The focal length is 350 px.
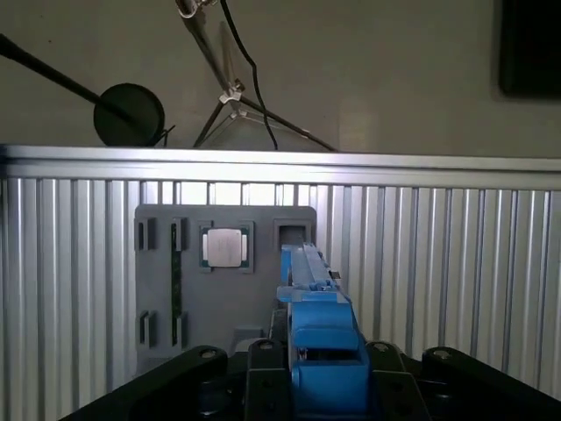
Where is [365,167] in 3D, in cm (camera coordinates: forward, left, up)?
(40.9, -10.1, 5.6)

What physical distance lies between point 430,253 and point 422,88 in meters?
1.027

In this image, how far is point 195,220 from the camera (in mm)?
393

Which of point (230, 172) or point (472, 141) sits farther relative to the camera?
point (472, 141)

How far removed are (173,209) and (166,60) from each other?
3.289 feet

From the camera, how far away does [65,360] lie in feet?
1.306

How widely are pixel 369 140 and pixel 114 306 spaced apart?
1045 millimetres

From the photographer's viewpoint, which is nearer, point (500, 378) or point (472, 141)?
point (500, 378)

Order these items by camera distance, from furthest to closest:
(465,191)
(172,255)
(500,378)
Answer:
1. (465,191)
2. (172,255)
3. (500,378)

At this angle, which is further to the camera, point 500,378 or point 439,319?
point 439,319

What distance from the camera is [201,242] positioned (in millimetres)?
387

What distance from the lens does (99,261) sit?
0.399 m

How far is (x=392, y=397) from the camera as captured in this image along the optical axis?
0.084 meters

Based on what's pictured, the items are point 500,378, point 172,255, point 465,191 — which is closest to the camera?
point 500,378

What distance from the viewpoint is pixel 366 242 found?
16.06 inches

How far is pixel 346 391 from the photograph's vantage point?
0.324 feet

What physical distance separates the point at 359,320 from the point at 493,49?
51.38 inches

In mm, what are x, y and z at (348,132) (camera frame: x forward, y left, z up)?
(1231, -242, 292)

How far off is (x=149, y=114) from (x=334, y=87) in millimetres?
642

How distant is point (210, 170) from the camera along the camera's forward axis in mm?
403

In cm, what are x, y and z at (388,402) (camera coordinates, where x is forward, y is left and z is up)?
(8.2, -2.6, -4.4)

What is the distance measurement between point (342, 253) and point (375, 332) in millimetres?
103

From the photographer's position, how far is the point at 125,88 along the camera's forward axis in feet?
3.723
